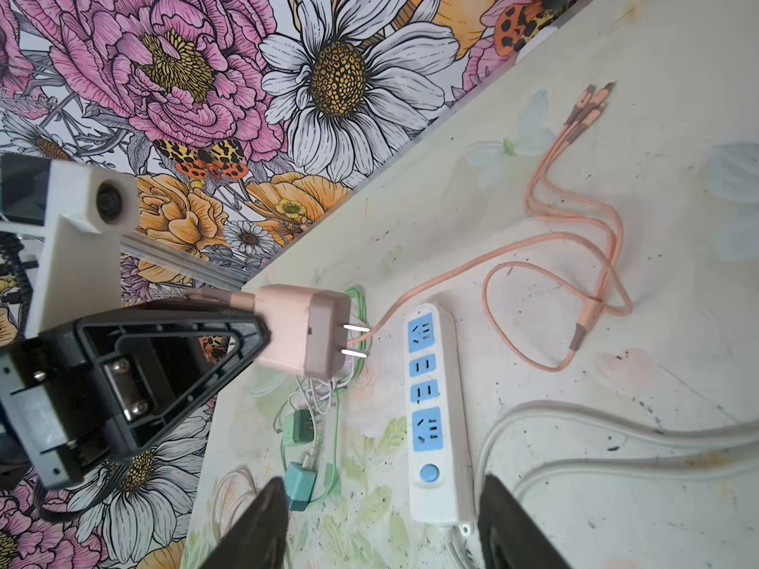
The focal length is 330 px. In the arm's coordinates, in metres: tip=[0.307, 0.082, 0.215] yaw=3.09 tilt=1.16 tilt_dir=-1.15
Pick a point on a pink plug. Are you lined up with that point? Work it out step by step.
Pink plug: at (297, 330)
Spot straight below the gripper: (600, 492)
Error right in the picture ≈ -0.065 m
Error up in the picture ≈ 0.070 m
Picture right, in the arm's axes = (cos(yaw), sin(yaw)) = (cos(3.09), sin(3.09)) = (-0.999, 0.052)
Picture up, in the arm's axes = (-sin(yaw), cos(yaw)) = (-0.052, -0.999)
Move = error right * picture right + error up * picture up = -0.065 * (-0.999, 0.052) + 0.070 * (-0.052, -0.999) = (0.061, -0.073) m
Target = tip + move = (0.307, 0.082) + (0.061, -0.073) = (0.368, 0.009) m
Length of the move = sqrt(0.061^2 + (-0.073)^2) = 0.095 m
Lined up (within 0.02 m)? 0.095 >= 0.02, so no
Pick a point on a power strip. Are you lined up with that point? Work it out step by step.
Power strip: at (432, 402)
Spot straight below the gripper: (600, 492)
Error right in the picture ≈ -0.113 m
Error up in the picture ≈ 0.071 m
Picture right, in the arm's axes = (cos(yaw), sin(yaw)) = (cos(3.09), sin(3.09)) = (-0.999, 0.052)
Picture up, in the arm's axes = (-sin(yaw), cos(yaw)) = (-0.052, -0.999)
Move = error right * picture right + error up * picture up = -0.113 * (-0.999, 0.052) + 0.071 * (-0.052, -0.999) = (0.109, -0.077) m
Target = tip + move = (0.307, 0.082) + (0.109, -0.077) = (0.416, 0.005) m
Length of the move = sqrt(0.109^2 + (-0.077)^2) = 0.133 m
Lined up (within 0.02 m)? 0.133 >= 0.02, so no
